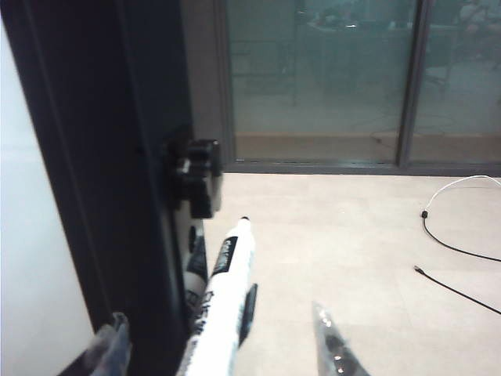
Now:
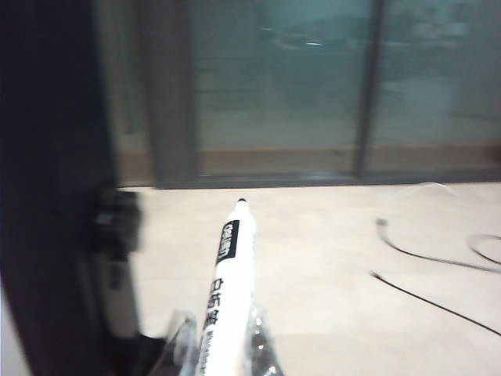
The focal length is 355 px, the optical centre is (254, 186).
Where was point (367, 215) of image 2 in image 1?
[410, 206]
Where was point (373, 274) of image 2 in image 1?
[416, 268]
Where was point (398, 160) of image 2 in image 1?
[444, 149]
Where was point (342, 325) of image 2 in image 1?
[381, 319]
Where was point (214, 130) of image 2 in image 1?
[251, 117]
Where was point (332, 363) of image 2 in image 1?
[370, 356]
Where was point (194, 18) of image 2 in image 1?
out of view
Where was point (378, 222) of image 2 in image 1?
[421, 215]
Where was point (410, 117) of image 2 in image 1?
[458, 104]
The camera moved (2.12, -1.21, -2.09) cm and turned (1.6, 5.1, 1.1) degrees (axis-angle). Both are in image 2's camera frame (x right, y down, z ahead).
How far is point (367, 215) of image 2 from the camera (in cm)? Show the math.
Match in image 1: (410, 206)
Lens distortion: small
With the camera's turn undone = (410, 206) rotated by (-1.6, -5.1, -1.1) degrees = (374, 213)
Parallax in x = 374 - 367 = 7 px, too small to triangulate
Estimated depth ~ 195.4 cm
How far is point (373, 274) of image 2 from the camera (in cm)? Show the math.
Match in image 1: (416, 268)
Lens distortion: small
With the camera's turn undone = (416, 268) rotated by (-1.6, -5.1, -1.1) degrees = (382, 273)
Parallax in x = 382 - 373 = 9 px, too small to triangulate
Estimated depth ~ 148.5 cm
